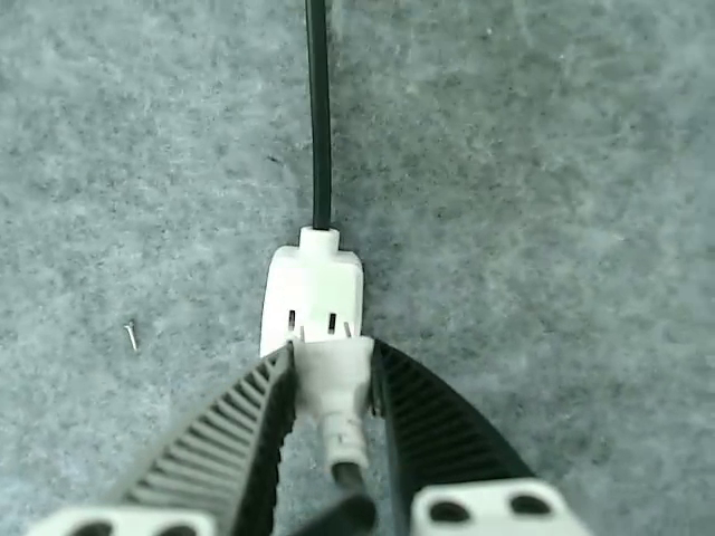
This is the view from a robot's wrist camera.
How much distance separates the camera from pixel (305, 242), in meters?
Depth: 0.151 meters.
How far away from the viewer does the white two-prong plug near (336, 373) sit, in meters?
That's 0.124 meters.
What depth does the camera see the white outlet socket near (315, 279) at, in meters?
I'd estimate 0.148 meters.
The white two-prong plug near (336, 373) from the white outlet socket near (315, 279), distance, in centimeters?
About 3.4 centimeters apart.
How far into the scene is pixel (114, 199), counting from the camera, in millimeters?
155 millimeters.
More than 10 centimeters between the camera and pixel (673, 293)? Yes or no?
yes
